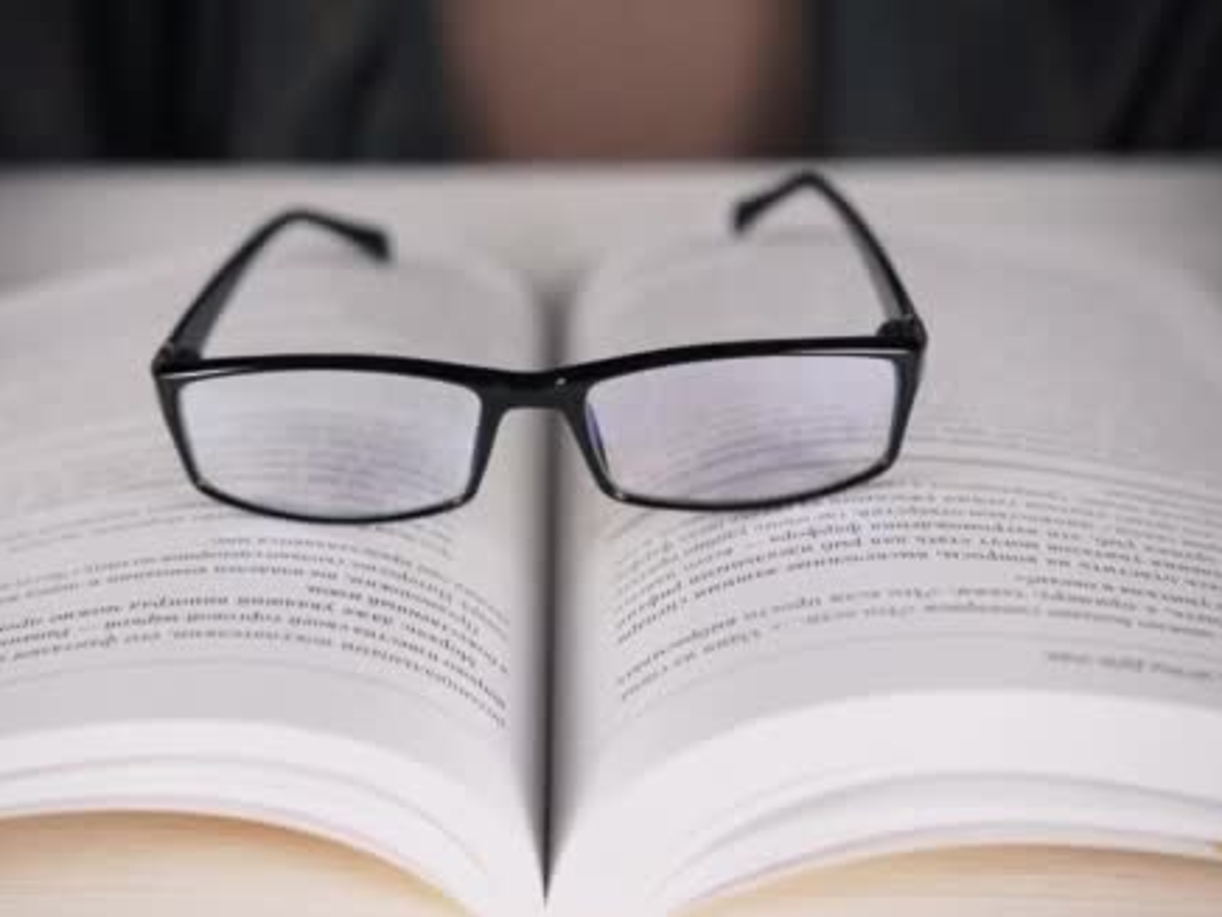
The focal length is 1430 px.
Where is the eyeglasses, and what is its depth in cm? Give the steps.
Position in the image: (603, 408)
Opposite edges: (166, 419), (912, 391)
Apparent size = √((912 − 166)² + (419 − 391)²) = 747 px
Physical size ≈ 13.7 cm
Distance from the camera = focal length × physical size ÷ apparent size = 1430 × 13.7 ÷ 747 = 26.2 cm
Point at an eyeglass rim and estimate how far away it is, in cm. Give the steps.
Position in the image: (545, 382)
Opposite edges: (158, 377), (926, 343)
Apparent size = √((926 − 158)² + (377 − 343)²) = 769 px
Physical size ≈ 13.9 cm
Distance from the camera = focal length × physical size ÷ apparent size = 1430 × 13.9 ÷ 769 = 25.8 cm
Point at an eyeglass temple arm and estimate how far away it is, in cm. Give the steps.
Position in the image: (242, 262)
Opposite edges: (155, 360), (360, 222)
Apparent size = √((360 − 155)² + (360 − 222)²) = 247 px
Physical size ≈ 4.9 cm
Distance from the camera = focal length × physical size ÷ apparent size = 1430 × 4.9 ÷ 247 = 28.4 cm
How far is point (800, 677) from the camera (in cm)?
21.0
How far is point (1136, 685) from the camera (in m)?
0.20
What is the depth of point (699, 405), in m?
0.27
